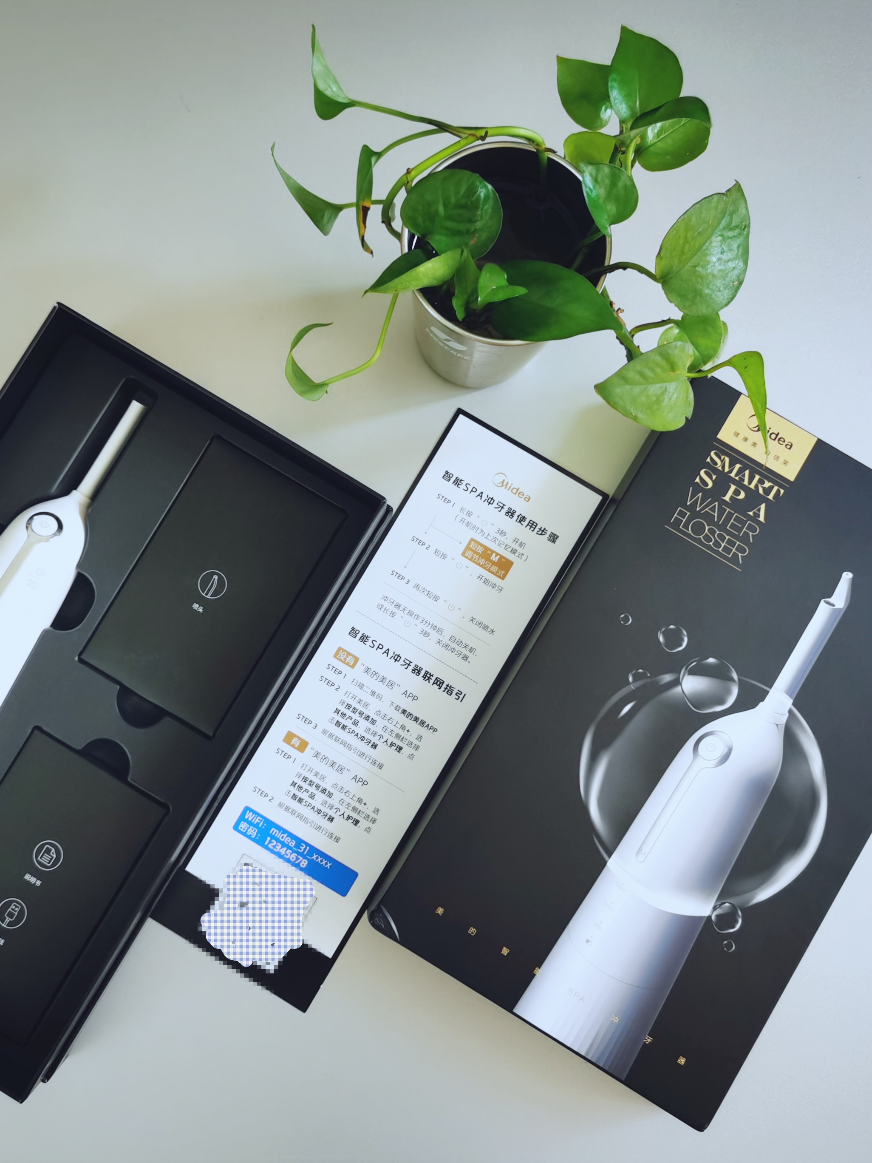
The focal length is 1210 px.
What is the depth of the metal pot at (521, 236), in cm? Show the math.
Edge pixels: (532, 149), (464, 386)
True size ≈ 11.4 cm
Size in pixels = √((532 − 464)² + (386 − 149)²) = 247 px
Depth = focal length × true size / size in pixels = 1210 × 11.4 / 247 = 55.8 cm
